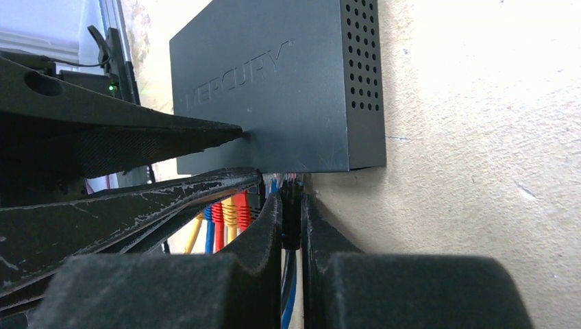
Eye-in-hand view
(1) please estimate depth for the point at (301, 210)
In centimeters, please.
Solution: about 12.1 centimeters
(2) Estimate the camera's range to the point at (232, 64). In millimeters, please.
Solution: about 153 millimeters
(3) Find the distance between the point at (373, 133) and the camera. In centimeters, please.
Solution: about 11.3 centimeters
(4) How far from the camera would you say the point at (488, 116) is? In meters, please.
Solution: about 0.093 meters
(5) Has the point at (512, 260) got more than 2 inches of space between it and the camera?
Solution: yes
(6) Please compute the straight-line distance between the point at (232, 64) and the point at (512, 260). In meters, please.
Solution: about 0.143 meters
